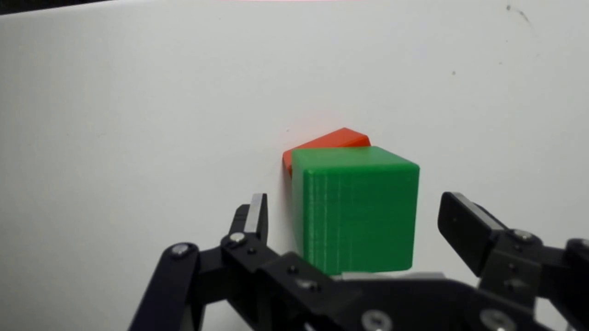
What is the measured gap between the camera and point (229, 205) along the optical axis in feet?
0.764

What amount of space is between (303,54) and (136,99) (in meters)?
0.116

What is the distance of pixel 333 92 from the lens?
22.1cm

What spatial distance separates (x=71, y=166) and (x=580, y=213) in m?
0.397

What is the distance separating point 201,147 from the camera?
0.727 feet

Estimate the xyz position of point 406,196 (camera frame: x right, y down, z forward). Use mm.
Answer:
(54, 15, 144)

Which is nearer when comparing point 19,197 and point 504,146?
point 19,197

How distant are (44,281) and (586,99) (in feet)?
1.407

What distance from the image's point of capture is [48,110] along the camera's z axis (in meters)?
0.207

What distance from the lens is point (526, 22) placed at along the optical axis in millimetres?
223

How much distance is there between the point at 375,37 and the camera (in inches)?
8.50

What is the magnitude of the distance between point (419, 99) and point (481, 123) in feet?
0.175

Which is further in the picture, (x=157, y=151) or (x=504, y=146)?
(x=504, y=146)

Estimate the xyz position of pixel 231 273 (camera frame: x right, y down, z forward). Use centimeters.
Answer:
(-2.0, 3.8, 11.0)

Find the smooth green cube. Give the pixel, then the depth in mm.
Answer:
(359,218), 146 mm

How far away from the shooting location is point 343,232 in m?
0.147

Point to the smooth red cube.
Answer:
(332, 139)

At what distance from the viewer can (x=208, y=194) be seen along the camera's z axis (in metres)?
0.230

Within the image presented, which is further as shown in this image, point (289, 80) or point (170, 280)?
point (289, 80)
